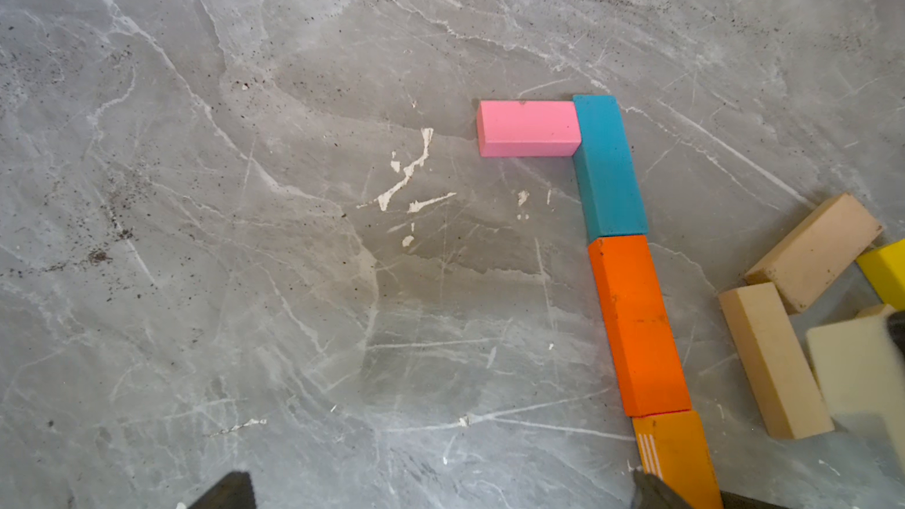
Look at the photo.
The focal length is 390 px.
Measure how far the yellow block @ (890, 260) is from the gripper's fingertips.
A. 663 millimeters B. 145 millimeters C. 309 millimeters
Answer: C
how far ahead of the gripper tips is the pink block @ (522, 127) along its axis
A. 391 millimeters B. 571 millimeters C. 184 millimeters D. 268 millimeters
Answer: C
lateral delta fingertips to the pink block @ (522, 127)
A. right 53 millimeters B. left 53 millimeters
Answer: A
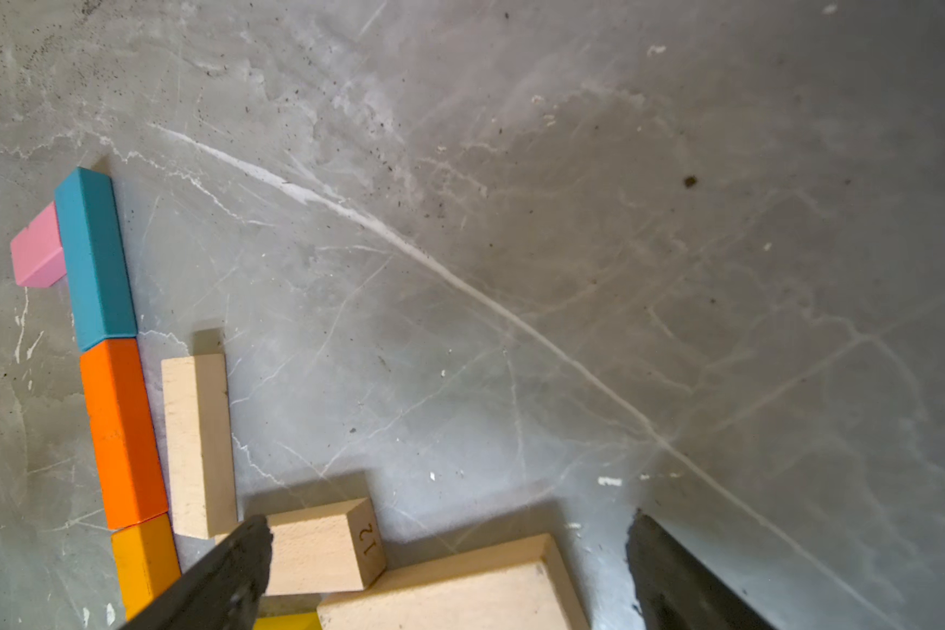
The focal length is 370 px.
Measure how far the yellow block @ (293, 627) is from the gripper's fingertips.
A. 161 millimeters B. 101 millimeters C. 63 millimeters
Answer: B
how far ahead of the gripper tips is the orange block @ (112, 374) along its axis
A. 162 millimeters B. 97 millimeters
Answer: B
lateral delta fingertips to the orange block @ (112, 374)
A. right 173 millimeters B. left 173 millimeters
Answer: B
